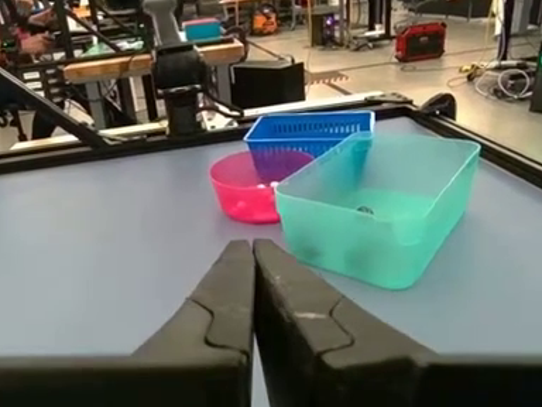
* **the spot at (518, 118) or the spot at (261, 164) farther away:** spot at (518, 118)
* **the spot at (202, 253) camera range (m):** 0.43
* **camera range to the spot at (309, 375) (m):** 0.07
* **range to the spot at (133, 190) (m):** 0.59
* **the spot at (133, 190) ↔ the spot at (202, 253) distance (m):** 0.21
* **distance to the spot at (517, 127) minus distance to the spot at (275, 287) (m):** 3.19
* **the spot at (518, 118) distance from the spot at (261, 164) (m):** 3.40
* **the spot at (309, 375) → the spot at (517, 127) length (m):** 3.62
